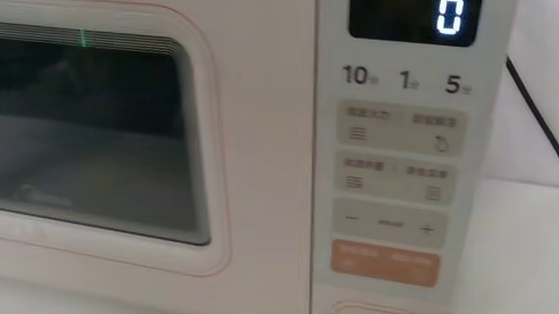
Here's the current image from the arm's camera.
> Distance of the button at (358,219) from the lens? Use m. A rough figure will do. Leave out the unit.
0.23
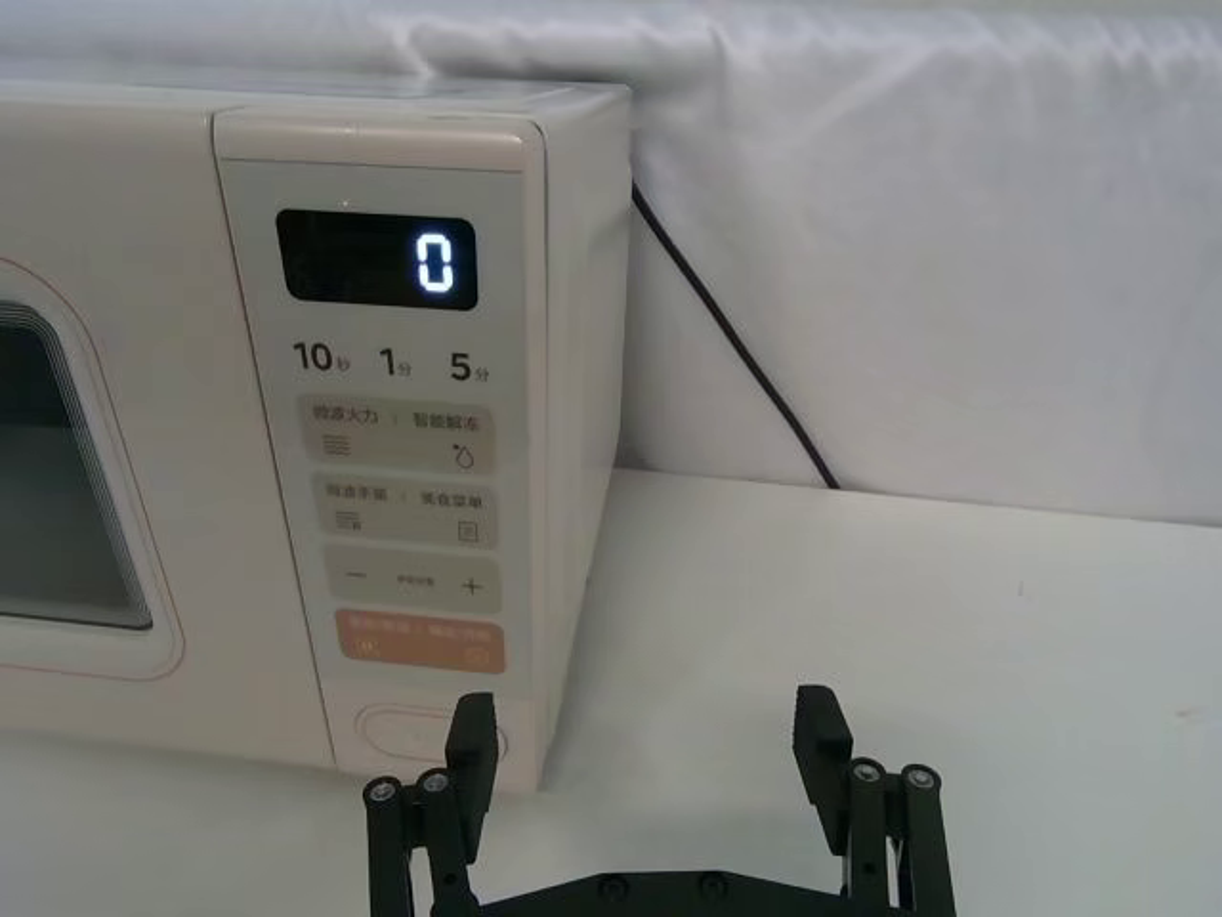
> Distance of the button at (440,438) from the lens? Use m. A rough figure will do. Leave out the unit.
0.22
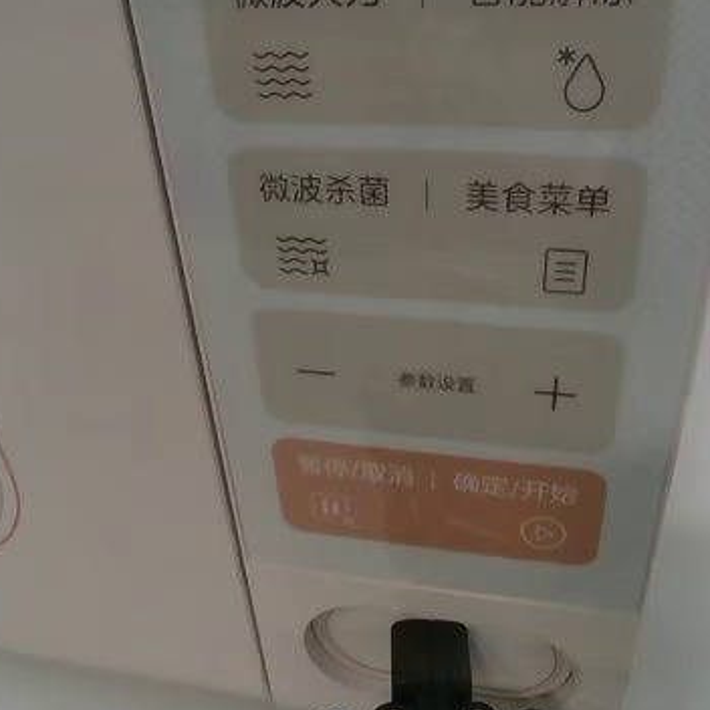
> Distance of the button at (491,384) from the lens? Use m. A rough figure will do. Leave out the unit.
0.12
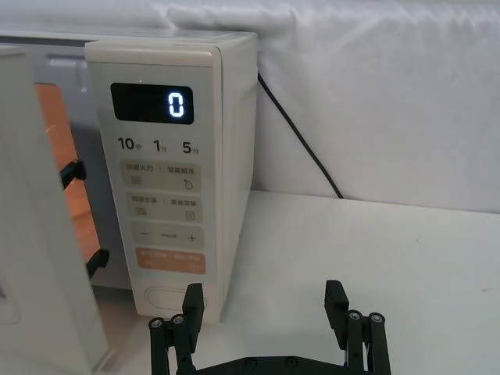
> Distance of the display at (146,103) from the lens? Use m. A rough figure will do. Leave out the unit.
0.19
